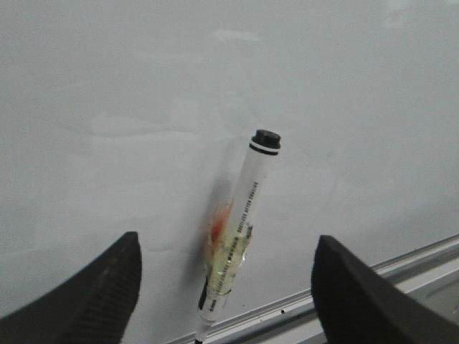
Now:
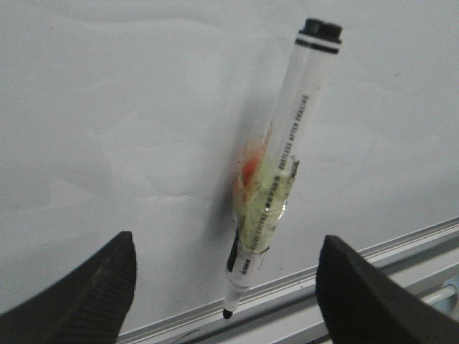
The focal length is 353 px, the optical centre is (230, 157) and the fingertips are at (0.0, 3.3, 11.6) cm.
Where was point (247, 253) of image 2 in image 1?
[213, 295]
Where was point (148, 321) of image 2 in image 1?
out of view
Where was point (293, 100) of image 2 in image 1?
[247, 185]
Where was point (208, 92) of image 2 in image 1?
[187, 176]
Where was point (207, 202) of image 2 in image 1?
[184, 255]
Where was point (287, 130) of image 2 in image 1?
[243, 205]
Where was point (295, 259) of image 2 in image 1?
[255, 297]
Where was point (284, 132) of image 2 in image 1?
[241, 206]
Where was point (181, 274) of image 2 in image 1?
[161, 312]
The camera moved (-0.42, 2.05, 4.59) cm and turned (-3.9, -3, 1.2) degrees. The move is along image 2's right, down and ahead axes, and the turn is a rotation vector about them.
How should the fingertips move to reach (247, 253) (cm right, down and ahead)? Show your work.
Match in image 1: (213, 295)
Lens distortion: small
Without the rotation = (213, 295) rotated by (3.9, 3, -1.2) degrees = (234, 268)
Disparity in y = 268 - 253 = 15 px
Pixels from centre = 268 - 157 = 111 px
Depth = (focal length * move down - pixels from centre * move ahead) / disparity = (353 * 2.05 - 111 * 4.59) / 15 = (723.65 - 509.49) / 15 = 214.16 / 15 = 14.3 cm
Right of the camera = (x - centre x) * depth / focal length = (247 - 230) * 14.3 / 353 = 0.7 cm
Down from the camera = (y - centre y) * depth / focal length = (253 - 157) * 14.3 / 353 = 3.9 cm
Offset = (right, down, depth) - fingertips = (0.7, 3.9, 14.3) - (0.0, 3.3, 11.6) = (0.7, 0.6, 2.7) cm
Would closing now pinch that exact spot? no
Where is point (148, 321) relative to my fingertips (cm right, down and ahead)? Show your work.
Match in image 1: out of view, so can't triangulate
Estimated depth ~ 16.3 cm
Right of the camera = (x - centre x) * depth / focal length = (148 - 230) * 16.3 / 353 = -3.8 cm
Down from the camera = (y - centre y) * depth / focal length = (321 - 157) * 16.3 / 353 = 7.6 cm
Offset = (right, down, depth) - fingertips = (-3.8, 7.6, 16.3) - (0.0, 3.3, 11.6) = (-3.8, 4.3, 4.7) cm
Would closing now pinch that exact spot? no
